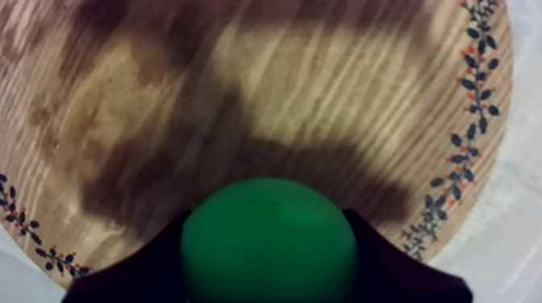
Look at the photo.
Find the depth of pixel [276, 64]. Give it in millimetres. 125 millimetres.
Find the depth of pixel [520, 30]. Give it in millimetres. 128 millimetres.
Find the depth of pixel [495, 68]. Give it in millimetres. 121 millimetres.
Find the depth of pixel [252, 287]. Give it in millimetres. 84 millimetres.
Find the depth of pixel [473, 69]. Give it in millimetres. 123 millimetres.
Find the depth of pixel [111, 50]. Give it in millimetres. 117 millimetres.
